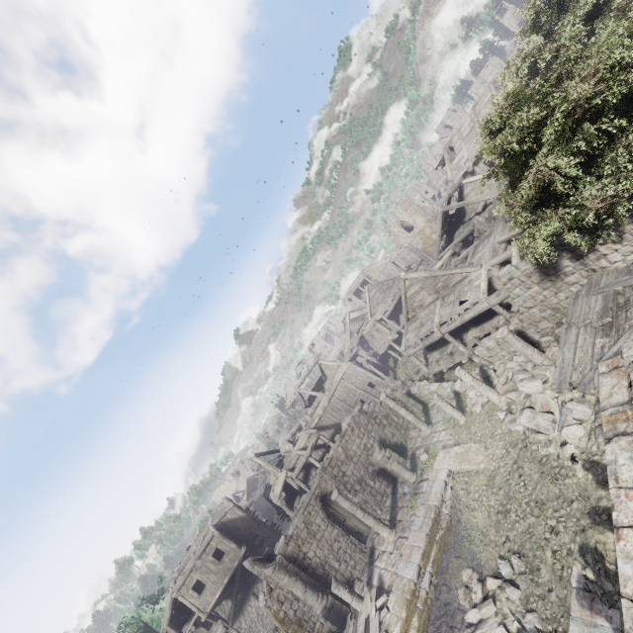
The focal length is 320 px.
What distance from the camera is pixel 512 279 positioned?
46.3ft

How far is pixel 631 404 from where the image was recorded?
3.73 metres

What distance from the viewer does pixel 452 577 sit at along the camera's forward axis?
42.8 ft

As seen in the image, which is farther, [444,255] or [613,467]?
[444,255]

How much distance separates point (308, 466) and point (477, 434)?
2014cm

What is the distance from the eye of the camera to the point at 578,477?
10.1 m

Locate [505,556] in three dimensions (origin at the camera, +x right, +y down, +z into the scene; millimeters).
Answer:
(6859, 8685, 11461)

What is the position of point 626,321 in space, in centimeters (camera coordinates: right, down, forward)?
(802, 14, 819)

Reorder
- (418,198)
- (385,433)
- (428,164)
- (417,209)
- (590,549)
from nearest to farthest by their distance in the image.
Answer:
1. (590,549)
2. (385,433)
3. (417,209)
4. (428,164)
5. (418,198)

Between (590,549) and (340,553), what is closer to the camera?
(590,549)

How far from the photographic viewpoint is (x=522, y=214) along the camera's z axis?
11352 millimetres

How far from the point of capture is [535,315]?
14.7m

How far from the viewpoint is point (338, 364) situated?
38875 mm

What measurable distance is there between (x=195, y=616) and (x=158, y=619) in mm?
13190

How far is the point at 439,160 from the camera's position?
123 ft

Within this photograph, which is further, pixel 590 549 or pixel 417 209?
pixel 417 209

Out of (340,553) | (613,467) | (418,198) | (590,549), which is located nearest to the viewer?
(613,467)

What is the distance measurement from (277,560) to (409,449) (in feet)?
35.9

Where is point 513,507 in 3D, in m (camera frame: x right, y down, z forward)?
(7.54, 7.32, 12.10)

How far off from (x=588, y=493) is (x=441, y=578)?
25.0 ft

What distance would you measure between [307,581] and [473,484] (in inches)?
418

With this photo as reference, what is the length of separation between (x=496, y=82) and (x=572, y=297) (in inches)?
1169

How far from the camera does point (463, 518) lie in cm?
1441
